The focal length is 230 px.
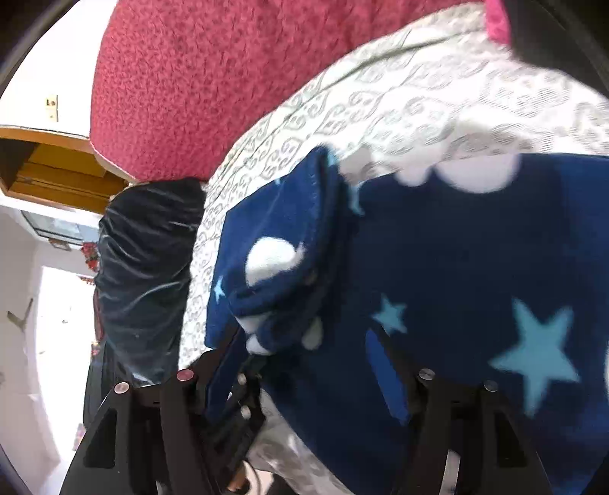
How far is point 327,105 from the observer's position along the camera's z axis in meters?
0.286

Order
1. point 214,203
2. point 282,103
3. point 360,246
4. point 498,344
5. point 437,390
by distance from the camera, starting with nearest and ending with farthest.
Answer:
point 437,390 < point 498,344 < point 360,246 < point 282,103 < point 214,203

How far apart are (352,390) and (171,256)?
1.915 ft

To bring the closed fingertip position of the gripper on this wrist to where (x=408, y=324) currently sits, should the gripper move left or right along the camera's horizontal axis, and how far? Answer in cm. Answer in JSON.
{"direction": "right", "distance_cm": 6.1}

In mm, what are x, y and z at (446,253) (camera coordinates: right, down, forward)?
(82, -7, 122)

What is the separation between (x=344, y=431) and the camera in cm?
12.8

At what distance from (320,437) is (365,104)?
0.342m

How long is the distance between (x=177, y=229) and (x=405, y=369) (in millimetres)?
651

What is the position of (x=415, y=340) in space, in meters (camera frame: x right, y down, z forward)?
(0.065, 0.045, 0.126)

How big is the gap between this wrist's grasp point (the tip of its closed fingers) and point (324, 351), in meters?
0.052

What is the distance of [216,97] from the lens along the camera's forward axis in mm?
362

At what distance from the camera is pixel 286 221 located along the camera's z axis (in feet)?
0.590

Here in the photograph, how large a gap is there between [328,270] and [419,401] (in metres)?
0.119

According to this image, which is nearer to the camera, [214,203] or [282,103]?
[282,103]

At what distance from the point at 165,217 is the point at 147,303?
9.39 inches

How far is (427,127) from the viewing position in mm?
171

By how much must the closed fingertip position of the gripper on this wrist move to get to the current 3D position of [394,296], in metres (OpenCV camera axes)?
(0.055, -0.016, 0.013)

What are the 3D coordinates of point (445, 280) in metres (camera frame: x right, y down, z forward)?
(0.080, 0.009, 0.120)

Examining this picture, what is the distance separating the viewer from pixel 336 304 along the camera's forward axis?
0.574 feet

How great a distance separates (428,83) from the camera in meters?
0.170

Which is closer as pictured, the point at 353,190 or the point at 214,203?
the point at 353,190

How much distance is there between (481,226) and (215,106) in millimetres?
502

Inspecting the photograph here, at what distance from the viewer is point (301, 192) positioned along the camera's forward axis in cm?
17.8

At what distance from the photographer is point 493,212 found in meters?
0.101

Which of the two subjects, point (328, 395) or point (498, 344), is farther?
point (328, 395)

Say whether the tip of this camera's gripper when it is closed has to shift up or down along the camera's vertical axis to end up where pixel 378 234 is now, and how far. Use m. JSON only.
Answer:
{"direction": "up", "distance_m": 0.057}

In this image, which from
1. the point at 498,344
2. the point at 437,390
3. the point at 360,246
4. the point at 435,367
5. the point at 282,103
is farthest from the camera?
the point at 282,103
